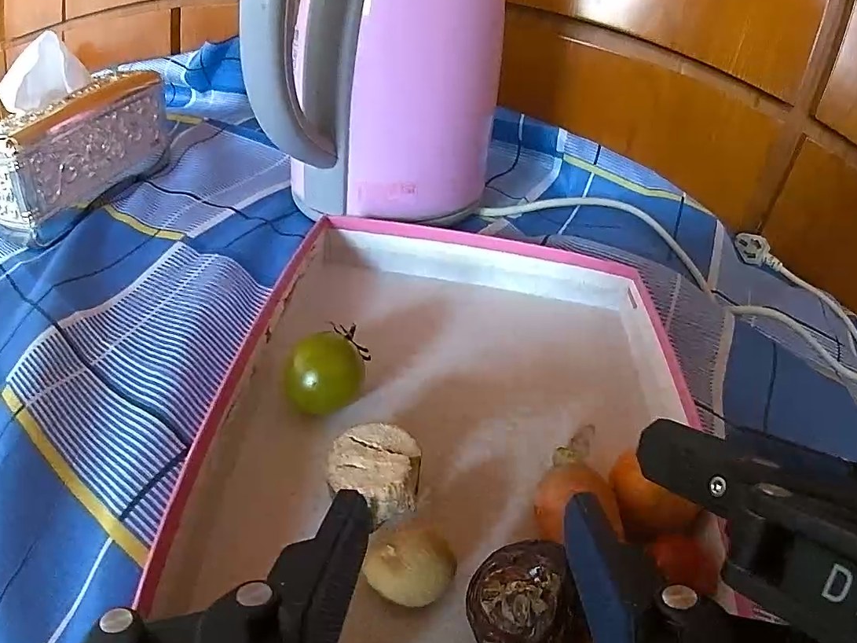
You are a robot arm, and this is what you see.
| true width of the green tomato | 3.1 cm. |
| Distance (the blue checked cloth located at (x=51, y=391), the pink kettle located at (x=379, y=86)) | 23.0 cm. |
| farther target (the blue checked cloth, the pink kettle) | The pink kettle. |
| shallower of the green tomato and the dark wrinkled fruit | The dark wrinkled fruit. |
